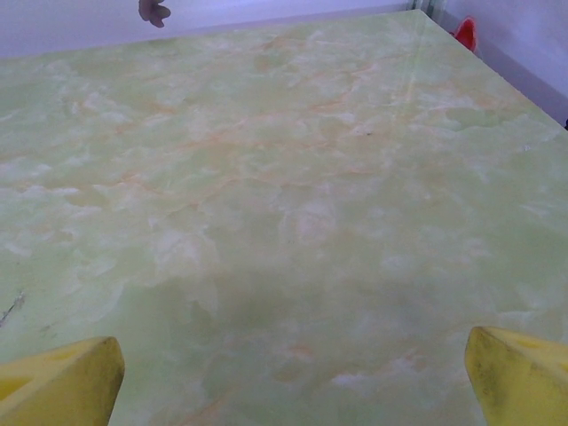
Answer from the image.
Distance from camera to the point at 529,345: does it exceed 11 centimetres?
Answer: No
What's the range from the camera to the point at 210,335? No need to be exact. Say it as you would aloud.
Answer: Sixteen centimetres
Give the depth of the point at 503,133 relative to the camera. No need to be exact. Say it as you would aloud.
Answer: Twenty-five centimetres
Which one's nearer, the point at 352,365 or the point at 546,149?
Answer: The point at 352,365
